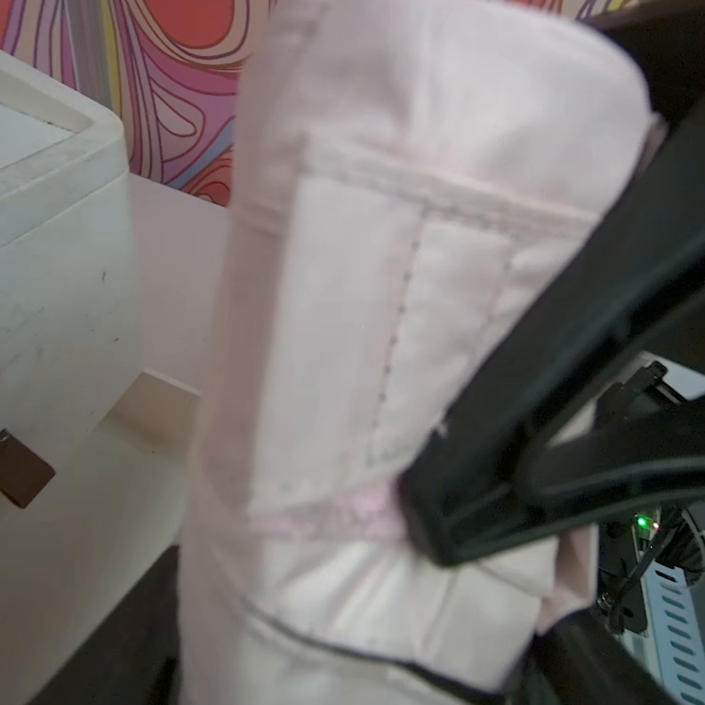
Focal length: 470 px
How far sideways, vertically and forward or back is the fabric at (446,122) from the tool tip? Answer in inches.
right 0.4, then up 3.2, then back 0.4
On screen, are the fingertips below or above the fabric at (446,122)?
below
